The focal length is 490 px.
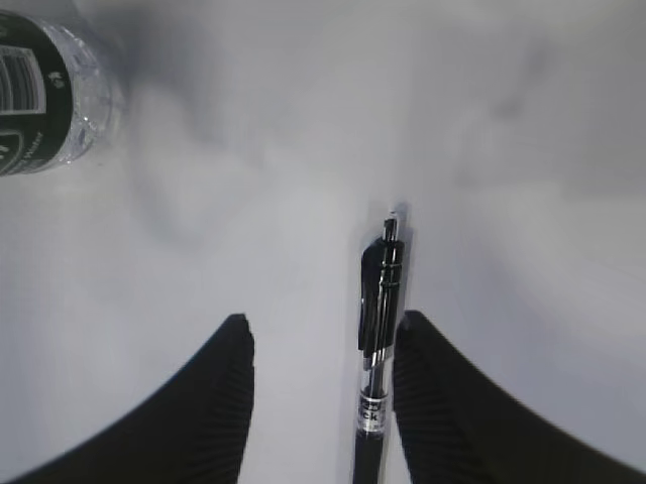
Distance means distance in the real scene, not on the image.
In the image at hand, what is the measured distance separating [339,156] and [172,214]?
78 millimetres

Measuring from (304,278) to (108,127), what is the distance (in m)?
0.104

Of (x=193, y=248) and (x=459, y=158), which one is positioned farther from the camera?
(x=193, y=248)

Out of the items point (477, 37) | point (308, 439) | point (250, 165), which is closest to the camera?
point (477, 37)

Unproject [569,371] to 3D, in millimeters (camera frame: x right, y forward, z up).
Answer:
(96, 195, -58)

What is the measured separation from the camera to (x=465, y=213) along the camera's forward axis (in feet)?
0.620

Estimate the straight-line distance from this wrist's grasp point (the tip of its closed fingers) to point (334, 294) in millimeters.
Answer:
87

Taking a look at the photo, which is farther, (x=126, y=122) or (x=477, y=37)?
(x=126, y=122)

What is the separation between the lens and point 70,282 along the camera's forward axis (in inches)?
9.26

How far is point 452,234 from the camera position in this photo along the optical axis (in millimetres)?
192

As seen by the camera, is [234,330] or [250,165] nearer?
[234,330]

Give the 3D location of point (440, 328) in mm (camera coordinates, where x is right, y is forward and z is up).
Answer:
(47, 202, -43)

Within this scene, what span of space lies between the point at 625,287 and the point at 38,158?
0.217 m

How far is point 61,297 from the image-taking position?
0.782ft

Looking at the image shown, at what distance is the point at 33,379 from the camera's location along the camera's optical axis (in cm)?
25.5

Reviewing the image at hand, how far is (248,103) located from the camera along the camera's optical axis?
0.197 metres

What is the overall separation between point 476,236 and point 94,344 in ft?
0.606

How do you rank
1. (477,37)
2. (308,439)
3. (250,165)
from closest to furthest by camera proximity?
(477,37) < (250,165) < (308,439)

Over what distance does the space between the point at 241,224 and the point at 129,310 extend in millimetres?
72

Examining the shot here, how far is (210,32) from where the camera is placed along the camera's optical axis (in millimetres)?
194

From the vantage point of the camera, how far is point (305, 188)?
200 millimetres

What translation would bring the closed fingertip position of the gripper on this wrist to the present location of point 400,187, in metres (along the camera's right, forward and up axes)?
(0.031, 0.071, 0.039)

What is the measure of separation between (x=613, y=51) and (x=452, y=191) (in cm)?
6.9

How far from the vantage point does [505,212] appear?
0.186 m

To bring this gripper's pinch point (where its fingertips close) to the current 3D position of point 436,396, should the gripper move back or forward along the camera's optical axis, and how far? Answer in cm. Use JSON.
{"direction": "back", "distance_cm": 3.7}

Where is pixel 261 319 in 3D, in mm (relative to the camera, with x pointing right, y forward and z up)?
(-28, 218, -43)

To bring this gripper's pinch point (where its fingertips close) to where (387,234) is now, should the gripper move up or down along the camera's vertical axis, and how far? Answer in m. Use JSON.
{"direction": "up", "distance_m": 0.021}
